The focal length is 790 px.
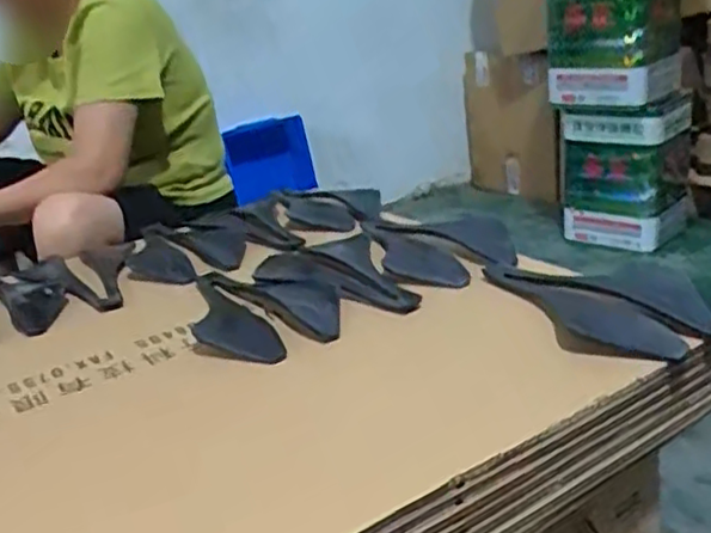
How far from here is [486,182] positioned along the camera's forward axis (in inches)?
98.75

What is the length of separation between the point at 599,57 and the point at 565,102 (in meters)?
0.129

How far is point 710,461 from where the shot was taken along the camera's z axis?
1.118m

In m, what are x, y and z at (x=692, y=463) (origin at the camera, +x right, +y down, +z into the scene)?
(0.477, 0.278, 1.114)

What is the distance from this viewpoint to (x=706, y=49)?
182.5 centimetres

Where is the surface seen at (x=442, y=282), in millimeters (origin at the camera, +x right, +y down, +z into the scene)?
(89, 16, 806)

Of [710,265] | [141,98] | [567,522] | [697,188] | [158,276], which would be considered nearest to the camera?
[567,522]

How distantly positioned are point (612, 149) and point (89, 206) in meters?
1.136

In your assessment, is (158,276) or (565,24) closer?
(158,276)

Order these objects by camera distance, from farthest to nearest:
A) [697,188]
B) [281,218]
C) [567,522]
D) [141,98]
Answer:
[697,188] > [141,98] > [281,218] > [567,522]

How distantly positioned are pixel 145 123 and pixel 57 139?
0.483 feet

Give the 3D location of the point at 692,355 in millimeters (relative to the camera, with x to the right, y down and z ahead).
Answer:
(267, 70, 623)

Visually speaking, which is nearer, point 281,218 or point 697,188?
point 281,218

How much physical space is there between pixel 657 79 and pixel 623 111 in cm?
10.8

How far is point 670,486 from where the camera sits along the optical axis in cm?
106.7

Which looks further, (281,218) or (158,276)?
(281,218)

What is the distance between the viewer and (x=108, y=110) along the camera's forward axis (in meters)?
1.156

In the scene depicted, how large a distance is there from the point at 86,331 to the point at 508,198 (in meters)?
1.640

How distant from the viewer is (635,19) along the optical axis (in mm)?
1636

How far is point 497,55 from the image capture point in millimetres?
2151

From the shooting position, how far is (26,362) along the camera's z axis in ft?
2.451

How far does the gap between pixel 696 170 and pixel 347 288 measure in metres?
1.355

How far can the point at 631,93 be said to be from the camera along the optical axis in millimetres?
1648
